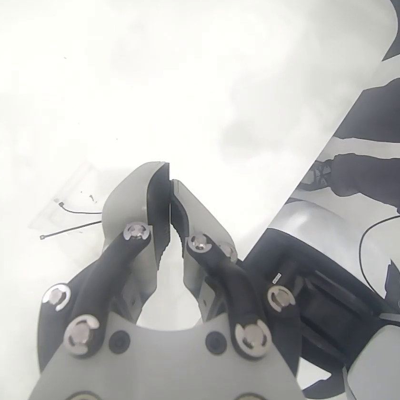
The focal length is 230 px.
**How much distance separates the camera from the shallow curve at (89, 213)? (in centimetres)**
Around 26.3 centimetres.

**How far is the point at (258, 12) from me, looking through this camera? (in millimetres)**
Around 287 millimetres.

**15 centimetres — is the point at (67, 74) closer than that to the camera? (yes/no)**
No.

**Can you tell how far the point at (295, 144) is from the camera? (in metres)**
Around 0.328 metres.

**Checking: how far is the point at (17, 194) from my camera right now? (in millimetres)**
Around 238 millimetres.

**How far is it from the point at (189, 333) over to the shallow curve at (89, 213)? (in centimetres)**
Around 24.0 centimetres.

